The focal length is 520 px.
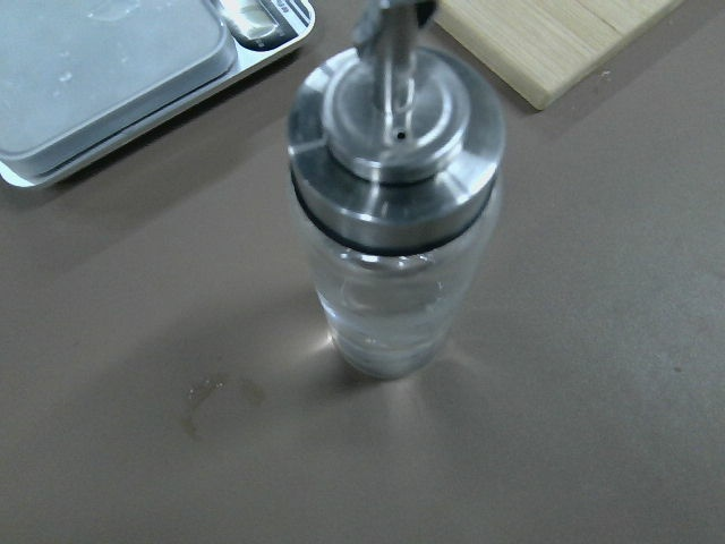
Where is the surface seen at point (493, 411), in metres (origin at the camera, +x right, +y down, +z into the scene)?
(0.063, 0.069, 0.255)

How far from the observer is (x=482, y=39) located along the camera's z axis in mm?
315

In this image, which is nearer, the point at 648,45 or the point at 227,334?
the point at 227,334

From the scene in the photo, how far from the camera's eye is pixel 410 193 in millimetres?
114

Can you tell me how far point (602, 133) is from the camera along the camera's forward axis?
30.5cm

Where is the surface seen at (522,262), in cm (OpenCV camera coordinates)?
(8.5, -0.4, 28.1)

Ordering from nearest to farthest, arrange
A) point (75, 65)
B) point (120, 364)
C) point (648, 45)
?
point (120, 364) → point (75, 65) → point (648, 45)

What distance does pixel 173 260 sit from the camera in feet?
0.953

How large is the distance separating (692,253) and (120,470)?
313mm

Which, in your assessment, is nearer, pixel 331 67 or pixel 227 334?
pixel 331 67

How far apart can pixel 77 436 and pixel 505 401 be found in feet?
0.700

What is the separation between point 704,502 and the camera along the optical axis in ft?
0.778

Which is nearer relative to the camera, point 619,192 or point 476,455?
point 476,455

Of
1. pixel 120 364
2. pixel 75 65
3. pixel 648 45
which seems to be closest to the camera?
pixel 120 364

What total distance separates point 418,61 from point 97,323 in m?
0.239

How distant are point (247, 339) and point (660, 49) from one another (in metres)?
0.303

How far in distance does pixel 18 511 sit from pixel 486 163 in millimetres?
274

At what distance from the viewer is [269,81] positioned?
0.328 meters

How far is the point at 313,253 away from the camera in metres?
0.144

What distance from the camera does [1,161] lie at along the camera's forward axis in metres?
0.278

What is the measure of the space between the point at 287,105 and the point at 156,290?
0.135 m

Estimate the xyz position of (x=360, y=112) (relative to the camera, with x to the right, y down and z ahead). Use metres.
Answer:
(-0.001, -0.034, 0.112)

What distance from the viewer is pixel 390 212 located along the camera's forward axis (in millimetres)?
115
